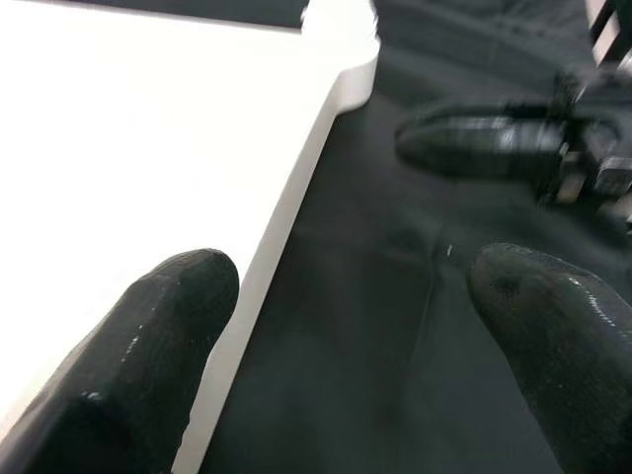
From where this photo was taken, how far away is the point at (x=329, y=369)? About 160 mm.
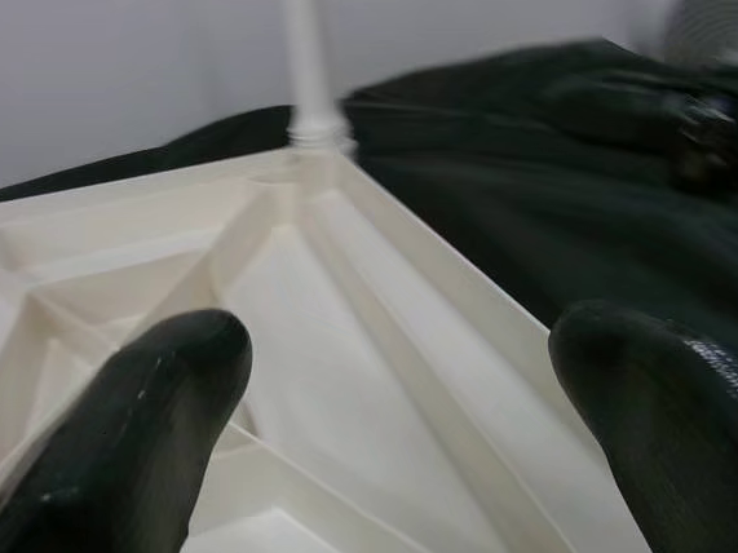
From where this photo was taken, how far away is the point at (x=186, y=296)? About 323 mm.
